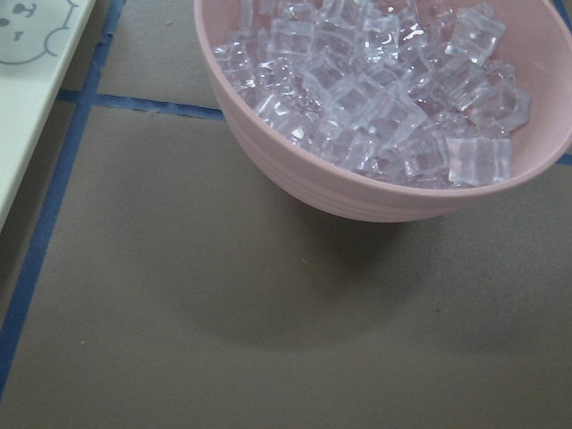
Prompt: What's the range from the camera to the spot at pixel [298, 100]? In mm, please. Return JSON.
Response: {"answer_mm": 222}

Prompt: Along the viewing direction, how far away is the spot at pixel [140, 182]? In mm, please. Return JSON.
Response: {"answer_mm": 254}

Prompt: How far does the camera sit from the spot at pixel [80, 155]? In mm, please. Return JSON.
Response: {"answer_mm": 256}

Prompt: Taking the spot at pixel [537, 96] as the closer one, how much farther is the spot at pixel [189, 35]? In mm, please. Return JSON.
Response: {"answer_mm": 78}

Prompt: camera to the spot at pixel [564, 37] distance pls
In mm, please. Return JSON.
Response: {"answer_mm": 228}

